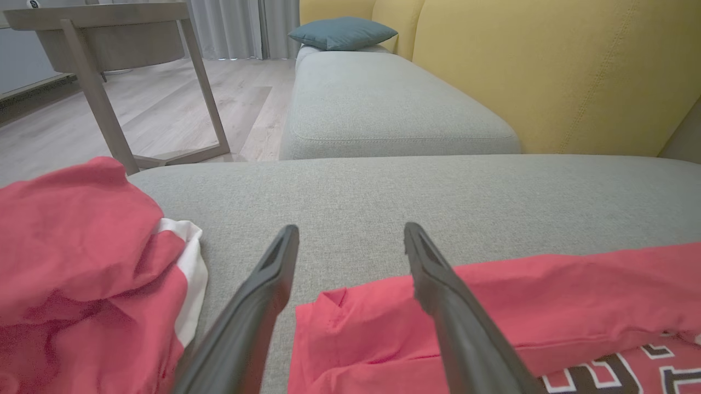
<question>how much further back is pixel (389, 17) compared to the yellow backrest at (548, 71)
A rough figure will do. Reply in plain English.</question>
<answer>Pixel (389, 17) sits 1213 millimeters further back.</answer>
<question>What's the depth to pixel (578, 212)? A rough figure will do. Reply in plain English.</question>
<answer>About 286 millimeters from the camera.</answer>
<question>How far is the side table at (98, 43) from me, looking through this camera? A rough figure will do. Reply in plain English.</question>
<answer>646 millimeters, roughly.</answer>
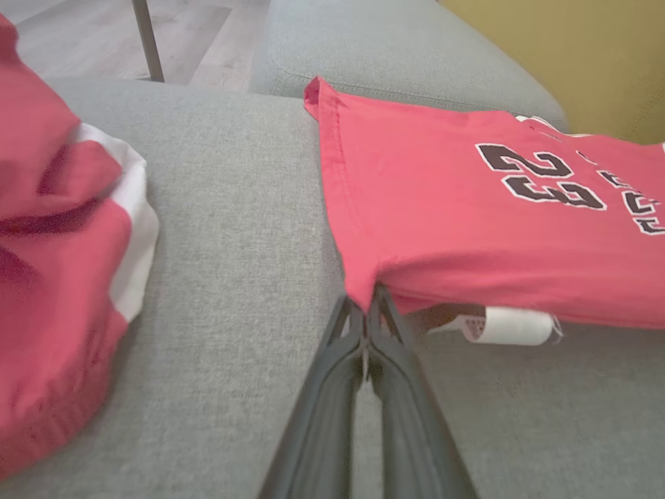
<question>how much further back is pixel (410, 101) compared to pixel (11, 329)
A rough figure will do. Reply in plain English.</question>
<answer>Pixel (410, 101) sits 400 millimeters further back.</answer>
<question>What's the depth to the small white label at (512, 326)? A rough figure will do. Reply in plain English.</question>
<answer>About 112 millimeters from the camera.</answer>
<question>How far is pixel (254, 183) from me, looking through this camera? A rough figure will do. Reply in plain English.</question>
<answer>219 millimeters, roughly.</answer>
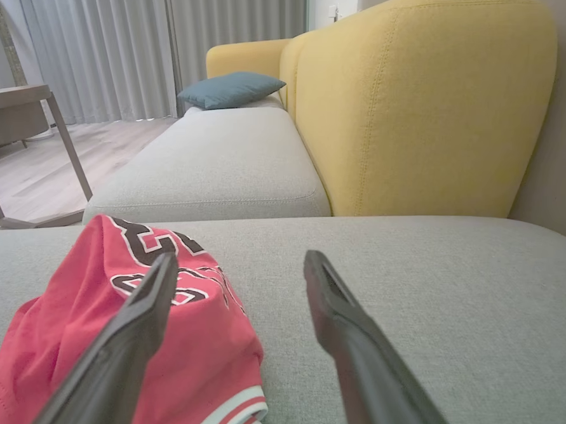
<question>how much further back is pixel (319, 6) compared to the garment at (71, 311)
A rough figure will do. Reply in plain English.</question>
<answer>Pixel (319, 6) sits 2419 millimeters further back.</answer>
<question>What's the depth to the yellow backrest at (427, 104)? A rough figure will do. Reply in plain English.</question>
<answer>About 530 millimeters from the camera.</answer>
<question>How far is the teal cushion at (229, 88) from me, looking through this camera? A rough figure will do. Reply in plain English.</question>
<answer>1670 millimeters, roughly.</answer>
